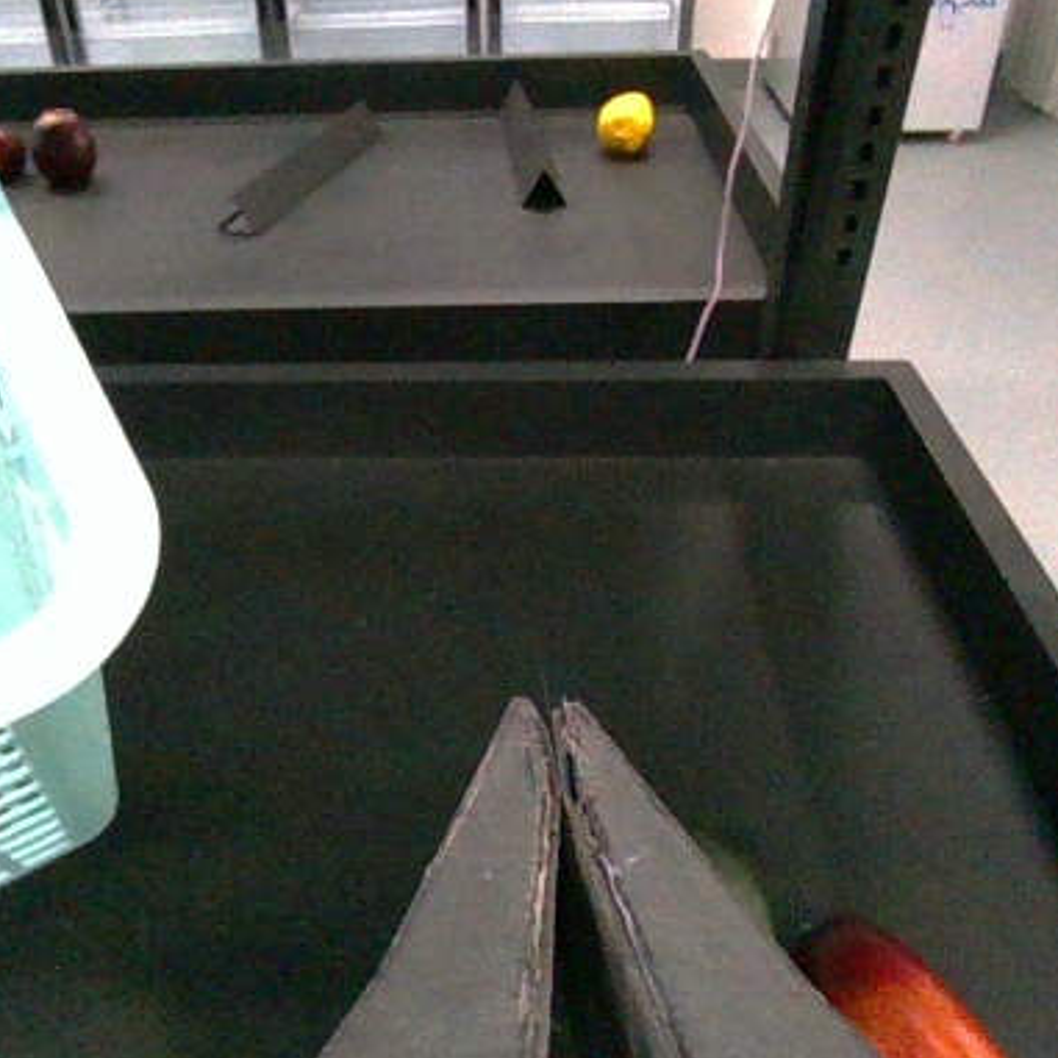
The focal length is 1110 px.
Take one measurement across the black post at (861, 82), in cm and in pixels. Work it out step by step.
Real span: about 6.9 cm
Endpoints: (801, 69), (907, 93)
Span in pixels = sqrt((907 - 801)^2 + (93 - 69)^2) = 109 px
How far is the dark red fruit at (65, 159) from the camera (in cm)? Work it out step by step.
Real span: about 9.4 cm
Endpoints: (65, 109), (65, 190)
Span in pixels = 190 - 109 = 81 px
Distance = focal length * real span / span in pixels = 1110 * 9.4 / 81 = 128.8 cm
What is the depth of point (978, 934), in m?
0.517
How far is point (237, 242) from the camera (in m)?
1.179
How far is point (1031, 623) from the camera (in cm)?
59.2
